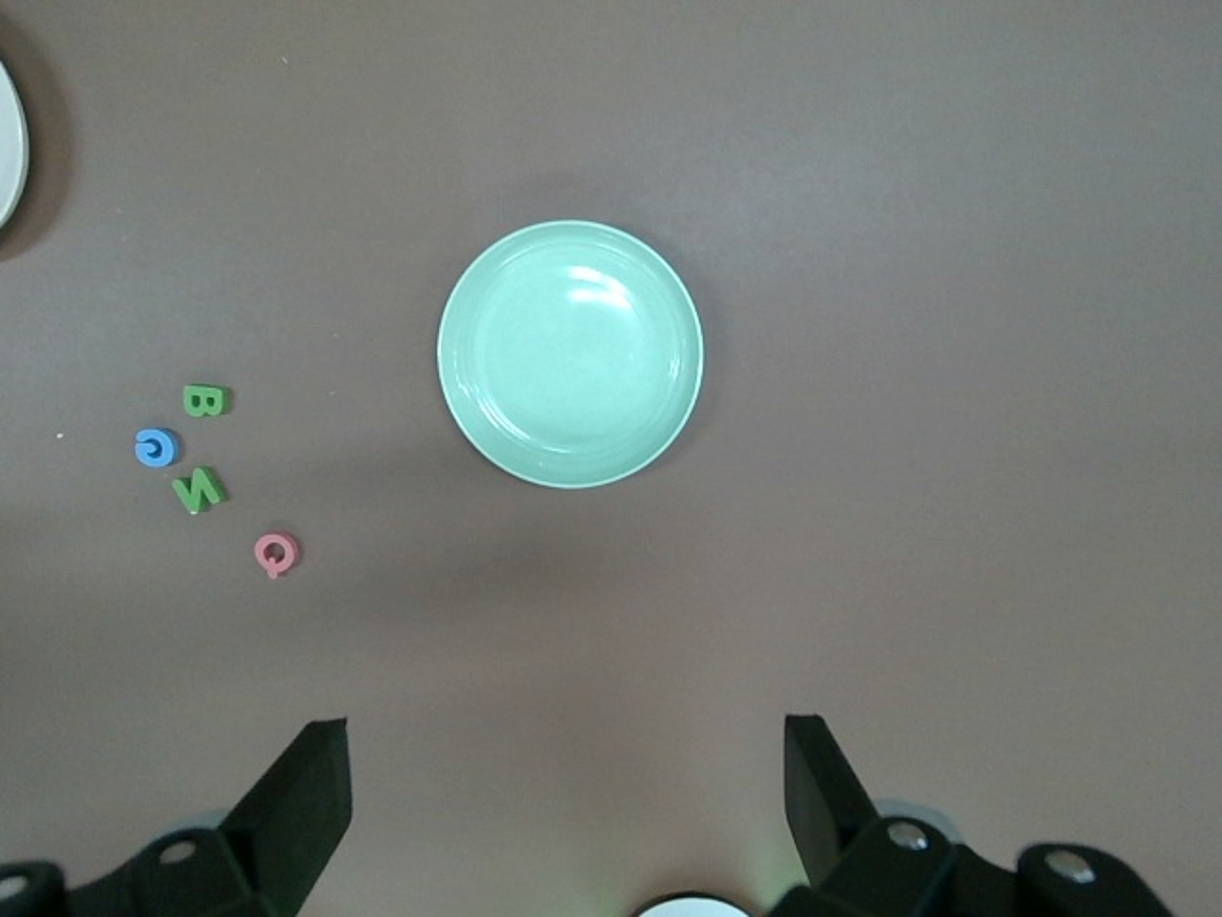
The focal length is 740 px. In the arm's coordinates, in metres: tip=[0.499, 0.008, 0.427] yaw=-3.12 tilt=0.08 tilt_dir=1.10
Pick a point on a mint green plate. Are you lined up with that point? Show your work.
Mint green plate: pixel (569, 344)
Where the gripper would land: (617, 436)
Gap right in the picture ≈ -0.035 m
Gap up in the picture ≈ 0.072 m
Picture right, in the arm's axes = (cos(yaw), sin(yaw)) = (cos(-3.12), sin(-3.12)) = (-1.000, -0.022)
Picture up, in the arm's axes = (-sin(yaw), cos(yaw)) = (0.022, -1.000)
Move = gap right × picture right + gap up × picture up = -0.035 × (-1.000, -0.022) + 0.072 × (0.022, -1.000) = (0.037, -0.071) m
Target = tip + move = (0.499, 0.008) + (0.037, -0.071) = (0.536, -0.063) m
Length of the move = √(0.037² + (-0.071)²) = 0.080 m
Lined up (within 0.02 m)? 0.080 ≥ 0.02, so no
